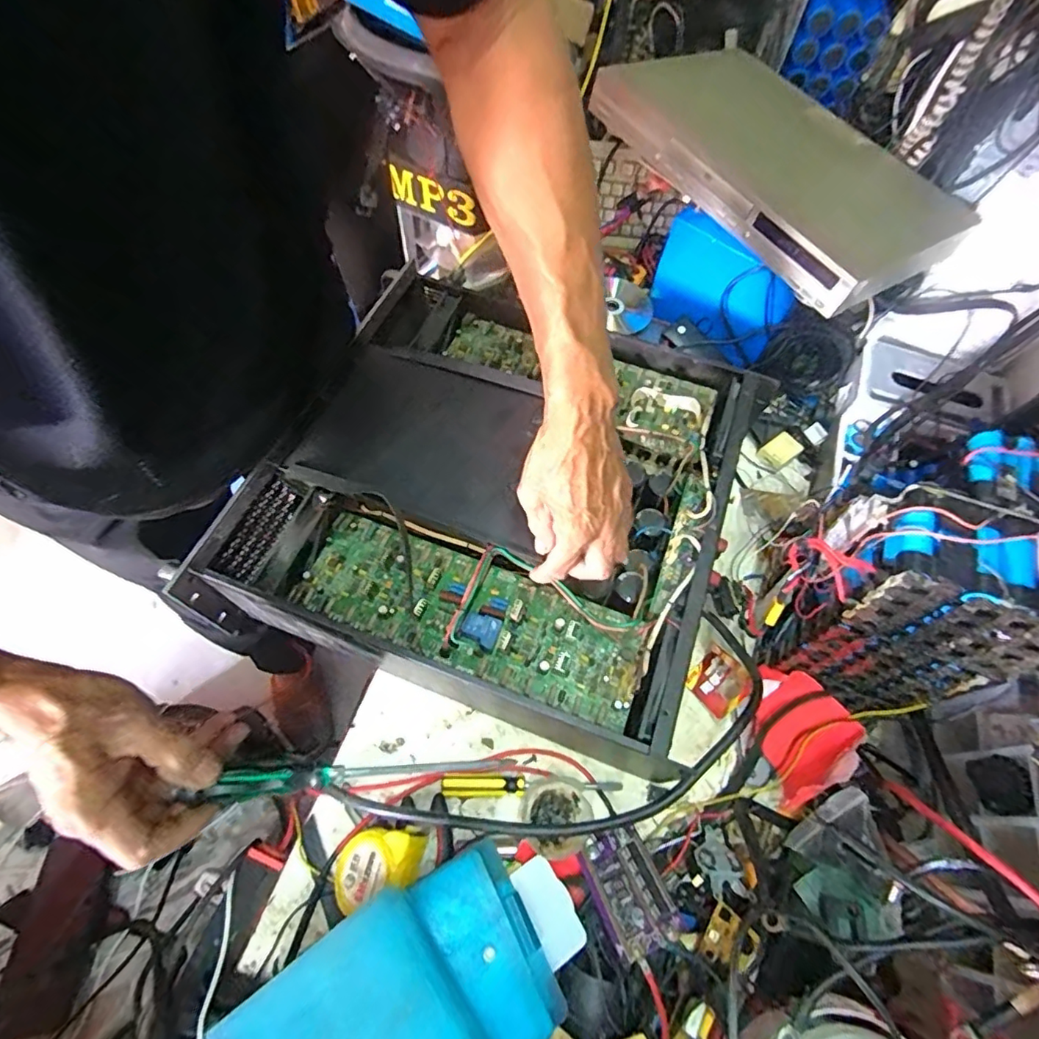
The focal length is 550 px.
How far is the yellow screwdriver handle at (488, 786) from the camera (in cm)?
51.9
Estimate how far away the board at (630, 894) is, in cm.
46.4
